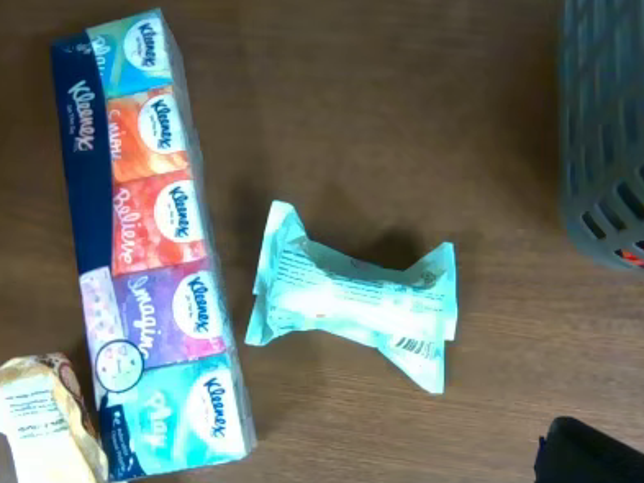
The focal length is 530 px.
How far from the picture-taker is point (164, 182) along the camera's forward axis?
0.973 feet

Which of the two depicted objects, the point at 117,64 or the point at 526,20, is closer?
the point at 117,64

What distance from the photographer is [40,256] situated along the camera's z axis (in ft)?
1.12

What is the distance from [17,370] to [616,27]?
32.2cm

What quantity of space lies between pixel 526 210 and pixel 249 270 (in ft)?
0.58

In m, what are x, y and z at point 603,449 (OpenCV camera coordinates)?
(0.044, 0.033, 0.086)

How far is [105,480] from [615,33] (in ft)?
1.06

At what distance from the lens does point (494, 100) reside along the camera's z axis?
36.6cm

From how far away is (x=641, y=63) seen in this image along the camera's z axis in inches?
8.50

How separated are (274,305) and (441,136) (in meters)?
0.16

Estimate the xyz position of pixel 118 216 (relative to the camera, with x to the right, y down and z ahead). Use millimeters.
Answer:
(-114, -14, 291)

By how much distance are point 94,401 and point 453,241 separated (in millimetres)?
243

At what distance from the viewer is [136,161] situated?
0.30 meters

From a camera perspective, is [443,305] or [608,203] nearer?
[608,203]

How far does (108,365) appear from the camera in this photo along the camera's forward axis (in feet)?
0.87

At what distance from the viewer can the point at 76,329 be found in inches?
12.95

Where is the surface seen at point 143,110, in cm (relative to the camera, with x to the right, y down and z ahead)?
(-10.4, -7.6, 30.6)

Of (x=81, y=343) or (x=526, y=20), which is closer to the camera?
(x=81, y=343)

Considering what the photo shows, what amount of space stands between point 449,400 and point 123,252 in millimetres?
205

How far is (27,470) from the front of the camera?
24.8 cm

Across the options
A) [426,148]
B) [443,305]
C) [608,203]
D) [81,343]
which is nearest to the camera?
[608,203]

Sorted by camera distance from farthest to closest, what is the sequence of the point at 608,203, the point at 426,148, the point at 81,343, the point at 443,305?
the point at 426,148 → the point at 81,343 → the point at 443,305 → the point at 608,203

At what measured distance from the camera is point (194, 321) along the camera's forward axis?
274mm
